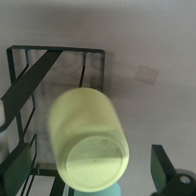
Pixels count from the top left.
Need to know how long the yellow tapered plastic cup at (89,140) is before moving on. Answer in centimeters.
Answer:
About 10 centimeters
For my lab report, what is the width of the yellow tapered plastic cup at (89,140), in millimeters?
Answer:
About 62 millimeters
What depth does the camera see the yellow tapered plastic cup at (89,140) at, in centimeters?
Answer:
About 16 centimeters
